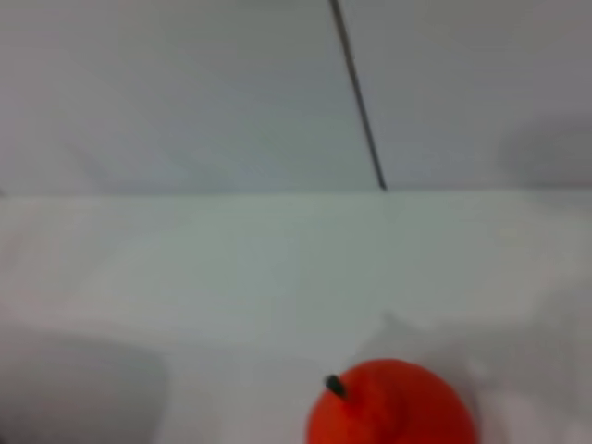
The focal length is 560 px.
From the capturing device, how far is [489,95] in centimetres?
37.2

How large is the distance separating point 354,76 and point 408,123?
0.184 ft

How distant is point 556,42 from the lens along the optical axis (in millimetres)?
326

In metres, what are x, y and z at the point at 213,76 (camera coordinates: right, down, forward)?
(-0.065, -0.108, 0.413)

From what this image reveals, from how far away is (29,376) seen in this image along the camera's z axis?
0.49 m

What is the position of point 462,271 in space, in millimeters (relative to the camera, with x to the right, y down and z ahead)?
(121, 36, 425)

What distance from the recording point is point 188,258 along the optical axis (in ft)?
1.68

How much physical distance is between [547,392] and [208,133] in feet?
1.04

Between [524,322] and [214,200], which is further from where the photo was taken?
[214,200]

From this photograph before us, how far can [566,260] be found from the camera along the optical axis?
40.6 centimetres

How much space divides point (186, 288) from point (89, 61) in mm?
201

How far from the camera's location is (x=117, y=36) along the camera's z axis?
40.0cm

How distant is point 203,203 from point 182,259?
0.06 meters

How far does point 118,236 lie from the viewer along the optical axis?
0.56 metres

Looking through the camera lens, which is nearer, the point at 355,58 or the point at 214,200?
the point at 355,58

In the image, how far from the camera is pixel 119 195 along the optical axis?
58.7cm

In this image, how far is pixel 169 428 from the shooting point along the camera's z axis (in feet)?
1.38

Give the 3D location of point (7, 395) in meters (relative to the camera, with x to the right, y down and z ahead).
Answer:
(-0.250, 0.146, 0.479)

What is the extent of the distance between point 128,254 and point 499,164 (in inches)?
13.48

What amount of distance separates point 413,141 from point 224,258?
0.642 ft
